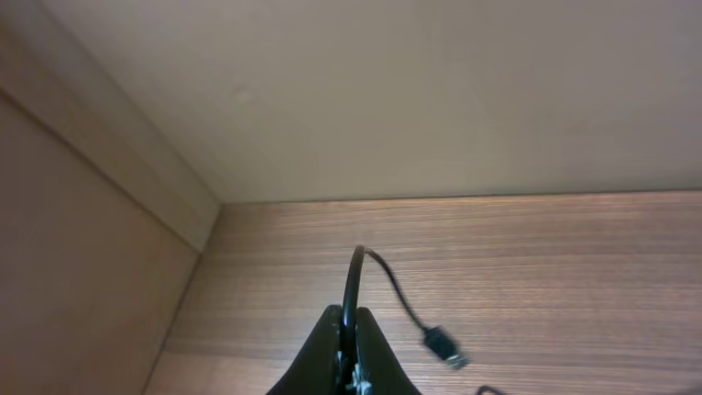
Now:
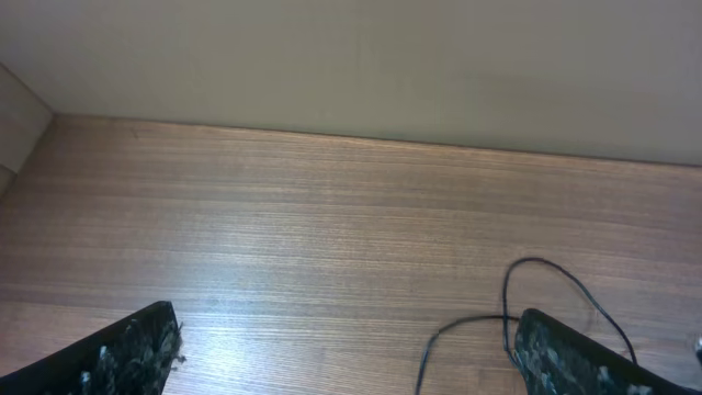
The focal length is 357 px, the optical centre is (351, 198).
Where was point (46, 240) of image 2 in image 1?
[227, 305]
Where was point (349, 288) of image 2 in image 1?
[490, 335]
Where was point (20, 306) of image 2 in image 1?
[215, 359]
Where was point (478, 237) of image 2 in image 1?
[615, 280]
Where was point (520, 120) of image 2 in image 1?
[637, 161]
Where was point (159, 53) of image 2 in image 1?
[308, 149]
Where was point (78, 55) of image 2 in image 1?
[248, 159]
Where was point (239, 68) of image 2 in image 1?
[370, 152]
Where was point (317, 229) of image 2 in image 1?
[450, 282]
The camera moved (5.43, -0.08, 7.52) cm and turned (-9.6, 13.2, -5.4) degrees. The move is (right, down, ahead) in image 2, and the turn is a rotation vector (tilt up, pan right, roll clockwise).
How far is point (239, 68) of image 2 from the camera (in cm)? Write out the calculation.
Same point in image 1: (370, 152)
Lens distortion: small
Without the rotation = (370, 152) rotated by (9.6, -13.2, 5.4) degrees = (294, 86)
Shift in x = 294 - 239 = 55 px
Pixels from centre = 294 - 351 = -57 px
Depth = (focal length * move right - pixels from centre * move ahead) / shift = (357 * 5.43 - (-57) * 7.52) / 55 = (1938.51 - (-428.64)) / 55 = 2367.15 / 55 = 43.0 cm
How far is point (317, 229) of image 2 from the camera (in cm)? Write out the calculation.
Same point in image 1: (450, 282)
Lens distortion: small
Without the rotation = (450, 282) rotated by (9.6, -13.2, 5.4) degrees = (359, 223)
Shift in x = 359 - 317 = 42 px
Pixels from centre = 359 - 351 = 8 px
Depth = (focal length * move right - pixels from centre * move ahead) / shift = (357 * 5.43 - 8 * 7.52) / 42 = (1938.51 - 60.16) / 42 = 1878.35 / 42 = 44.7 cm
